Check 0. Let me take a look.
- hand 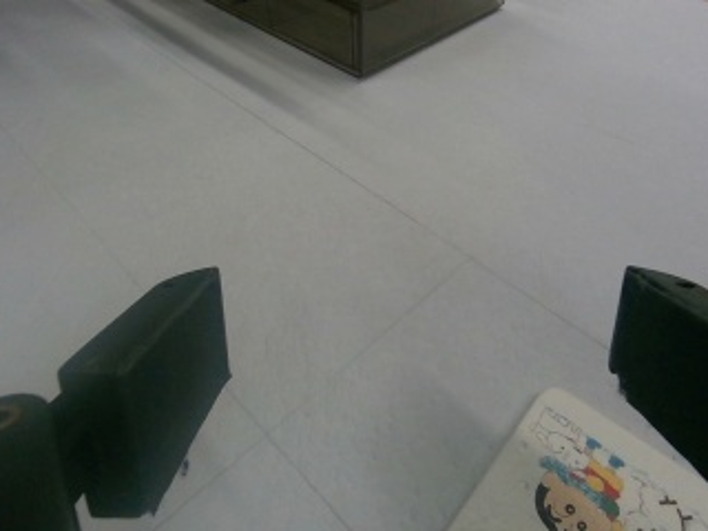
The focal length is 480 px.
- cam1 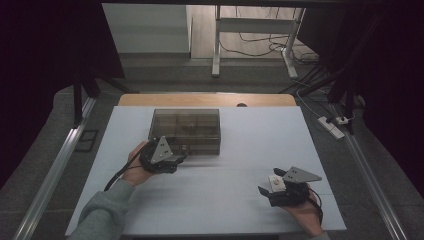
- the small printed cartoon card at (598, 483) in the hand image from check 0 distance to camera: 4.8 inches
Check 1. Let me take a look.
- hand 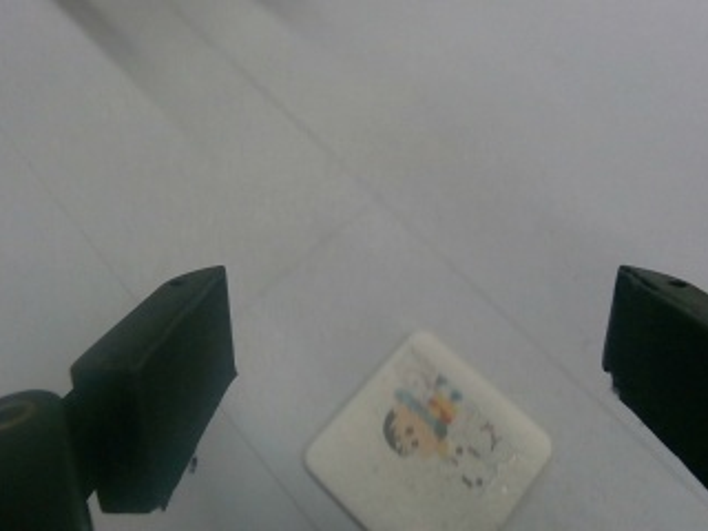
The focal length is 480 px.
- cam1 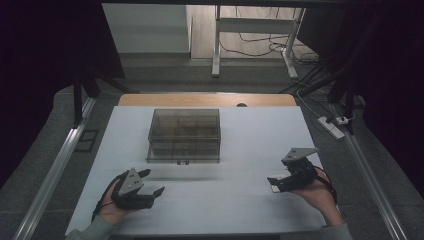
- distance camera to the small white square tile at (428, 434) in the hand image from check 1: 6.1 inches
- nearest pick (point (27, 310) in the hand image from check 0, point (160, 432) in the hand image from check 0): point (160, 432) in the hand image from check 0
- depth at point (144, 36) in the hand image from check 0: 11.7 inches
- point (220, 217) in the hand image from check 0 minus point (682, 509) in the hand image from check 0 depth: 3.0 inches
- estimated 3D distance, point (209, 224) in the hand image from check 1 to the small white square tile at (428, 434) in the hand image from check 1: 4.3 inches
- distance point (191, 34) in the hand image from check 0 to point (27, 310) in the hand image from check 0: 8.0 inches
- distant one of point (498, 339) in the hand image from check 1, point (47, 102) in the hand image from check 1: point (47, 102) in the hand image from check 1
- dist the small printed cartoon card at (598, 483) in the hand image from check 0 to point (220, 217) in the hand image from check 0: 6.1 inches
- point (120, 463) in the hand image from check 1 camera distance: 2.6 inches
